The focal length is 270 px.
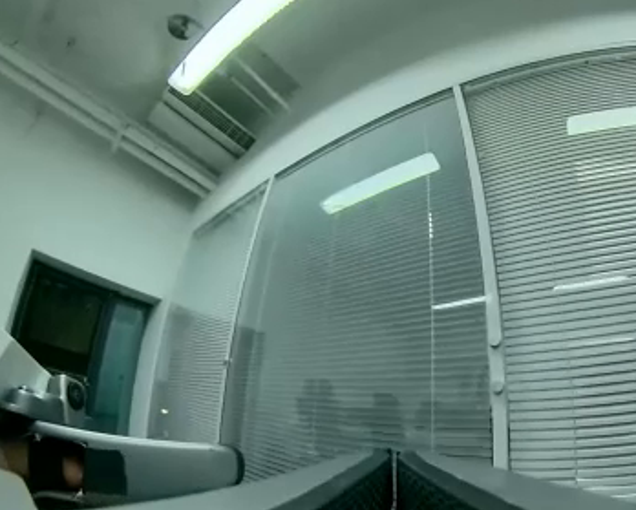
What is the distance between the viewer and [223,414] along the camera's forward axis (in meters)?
1.128

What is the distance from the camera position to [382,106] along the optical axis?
53.81 inches

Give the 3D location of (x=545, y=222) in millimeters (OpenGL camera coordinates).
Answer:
(581, 114, -575)

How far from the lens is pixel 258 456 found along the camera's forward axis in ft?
2.916

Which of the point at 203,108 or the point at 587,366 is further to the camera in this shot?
the point at 203,108

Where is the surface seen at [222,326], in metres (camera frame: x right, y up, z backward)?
(-0.518, -0.360, -1.453)

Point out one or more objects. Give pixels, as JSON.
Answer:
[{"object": "dark doorway", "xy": [79, 328]}]

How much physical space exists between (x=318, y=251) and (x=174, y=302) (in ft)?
5.462

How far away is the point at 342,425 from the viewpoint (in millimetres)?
716

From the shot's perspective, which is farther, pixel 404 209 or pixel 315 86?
pixel 315 86

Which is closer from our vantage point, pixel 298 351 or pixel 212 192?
pixel 298 351

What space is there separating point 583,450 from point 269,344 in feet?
3.558

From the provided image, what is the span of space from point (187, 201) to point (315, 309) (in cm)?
273.5

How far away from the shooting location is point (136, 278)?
253.3 centimetres

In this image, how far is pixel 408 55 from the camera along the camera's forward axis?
1.545 metres

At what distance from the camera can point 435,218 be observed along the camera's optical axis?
832 millimetres

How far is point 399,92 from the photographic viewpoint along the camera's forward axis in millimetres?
1342

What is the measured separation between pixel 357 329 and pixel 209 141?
2771 millimetres
